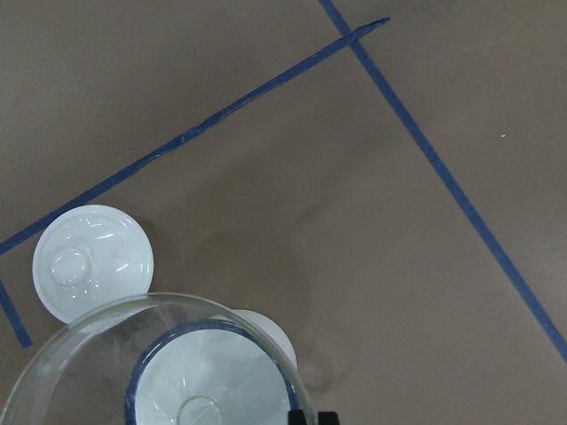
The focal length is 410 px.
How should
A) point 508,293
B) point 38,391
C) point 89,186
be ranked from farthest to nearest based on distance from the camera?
point 89,186 → point 508,293 → point 38,391

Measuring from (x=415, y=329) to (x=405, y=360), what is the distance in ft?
0.089

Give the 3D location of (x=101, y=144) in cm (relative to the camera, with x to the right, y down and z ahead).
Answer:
(-16.8, -6.5, 38.0)

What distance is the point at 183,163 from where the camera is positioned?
37.3 cm

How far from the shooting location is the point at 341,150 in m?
0.363

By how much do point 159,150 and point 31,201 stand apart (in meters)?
0.129

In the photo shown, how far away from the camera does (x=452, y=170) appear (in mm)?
355

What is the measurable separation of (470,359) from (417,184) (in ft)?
0.495

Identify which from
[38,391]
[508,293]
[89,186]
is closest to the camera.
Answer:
[38,391]

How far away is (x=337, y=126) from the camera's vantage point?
366mm

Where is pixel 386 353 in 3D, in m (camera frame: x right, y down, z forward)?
(0.086, 0.116, 0.343)

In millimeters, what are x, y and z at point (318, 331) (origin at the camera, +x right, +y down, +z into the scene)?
(29, 99, 349)

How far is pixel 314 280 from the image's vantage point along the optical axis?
35.4 centimetres

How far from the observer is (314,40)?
1.232ft

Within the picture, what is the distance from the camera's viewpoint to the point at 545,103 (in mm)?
356

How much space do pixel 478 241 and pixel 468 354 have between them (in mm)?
94

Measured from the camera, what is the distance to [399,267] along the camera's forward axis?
0.350m

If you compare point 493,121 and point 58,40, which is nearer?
point 493,121

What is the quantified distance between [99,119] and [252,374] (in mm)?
286

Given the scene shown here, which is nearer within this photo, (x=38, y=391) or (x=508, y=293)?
(x=38, y=391)

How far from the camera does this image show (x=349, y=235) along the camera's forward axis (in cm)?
35.5

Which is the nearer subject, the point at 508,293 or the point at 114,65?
the point at 508,293

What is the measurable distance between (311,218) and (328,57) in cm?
14.7
